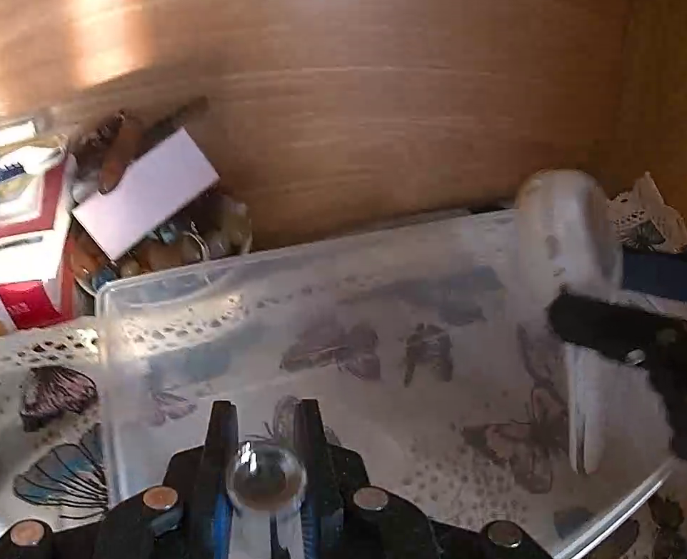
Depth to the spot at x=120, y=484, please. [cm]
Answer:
Roughly 10.1 centimeters.
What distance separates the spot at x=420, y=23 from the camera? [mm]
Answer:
Roughly 275 millimeters.
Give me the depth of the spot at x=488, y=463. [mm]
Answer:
Roughly 195 millimeters.
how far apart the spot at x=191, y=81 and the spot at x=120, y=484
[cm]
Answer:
Roughly 23.0 centimeters.
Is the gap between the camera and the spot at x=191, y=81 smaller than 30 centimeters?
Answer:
Yes.
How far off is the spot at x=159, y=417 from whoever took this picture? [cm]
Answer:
Roughly 19.1 centimeters.
